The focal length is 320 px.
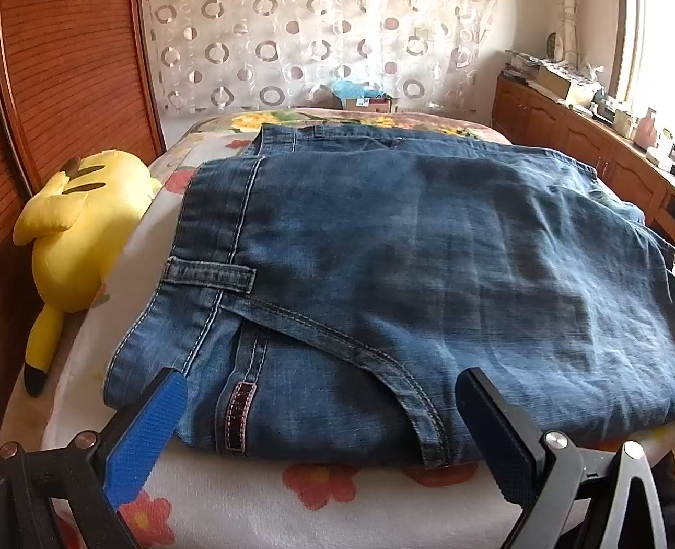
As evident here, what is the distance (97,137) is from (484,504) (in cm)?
108.7

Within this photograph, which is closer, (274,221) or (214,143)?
(274,221)

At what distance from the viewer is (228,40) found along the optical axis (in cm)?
156.1

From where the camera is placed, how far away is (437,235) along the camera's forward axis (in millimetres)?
193

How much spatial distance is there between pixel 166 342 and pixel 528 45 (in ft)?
8.912

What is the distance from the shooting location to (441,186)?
21.4cm

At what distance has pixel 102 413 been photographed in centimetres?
13.9

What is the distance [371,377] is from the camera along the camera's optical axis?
148 millimetres

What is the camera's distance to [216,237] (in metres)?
0.183

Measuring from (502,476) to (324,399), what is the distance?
0.091 meters

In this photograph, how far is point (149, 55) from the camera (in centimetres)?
149.9

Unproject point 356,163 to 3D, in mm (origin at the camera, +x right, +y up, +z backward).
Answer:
(13, 75, -209)

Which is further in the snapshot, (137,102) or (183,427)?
(137,102)

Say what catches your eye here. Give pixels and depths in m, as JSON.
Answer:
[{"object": "yellow plush toy", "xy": [71, 235], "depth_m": 0.356}, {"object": "white floral cushion", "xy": [275, 506], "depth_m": 0.119}]

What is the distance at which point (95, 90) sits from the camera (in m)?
0.628

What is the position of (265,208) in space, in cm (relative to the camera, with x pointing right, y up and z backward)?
(-4.2, 3.9, -18.7)

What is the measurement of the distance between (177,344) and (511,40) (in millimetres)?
2622

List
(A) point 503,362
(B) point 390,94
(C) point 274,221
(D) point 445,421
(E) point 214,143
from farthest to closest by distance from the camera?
(B) point 390,94 > (E) point 214,143 > (C) point 274,221 > (A) point 503,362 > (D) point 445,421
